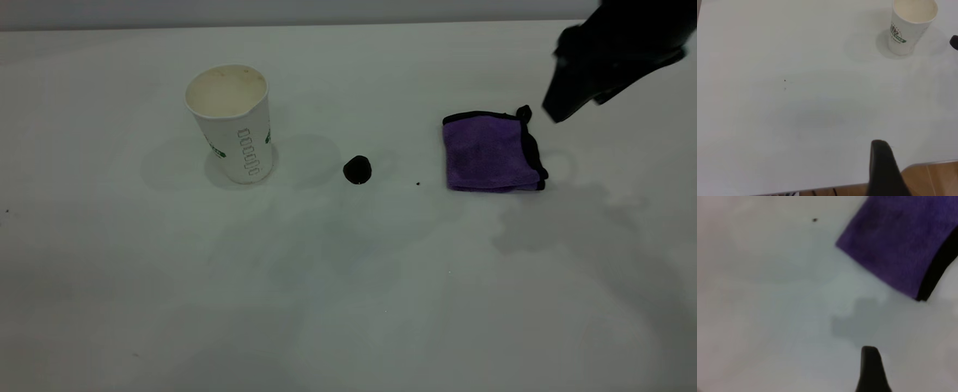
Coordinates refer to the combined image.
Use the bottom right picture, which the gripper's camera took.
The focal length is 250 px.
What distance is the surface at x=807, y=310 from the camera at? (in m) Reply in plain English.
The scene depth at the surface at x=807, y=310 is 0.288 meters.

How far do you reckon the purple rag at pixel x=901, y=245 is from the tabletop at pixel x=758, y=318? (in m) Reply in plain English.
distance from the purple rag at pixel x=901, y=245 to the tabletop at pixel x=758, y=318 is roughly 0.181 meters

Depth estimate for the purple rag at pixel x=901, y=245, please. (in m) Reply in plain English.
Along the camera's viewing axis, the purple rag at pixel x=901, y=245 is 0.261 meters out.

What's the spatial distance between the surface at x=922, y=275 and the surface at x=720, y=378? (in m) Reply in plain English.
As the crow flies, the surface at x=922, y=275 to the surface at x=720, y=378 is 0.265 meters.

i need the depth for the surface at x=857, y=252
(in m) Reply in plain English.
The surface at x=857, y=252 is at a depth of 0.271 meters.

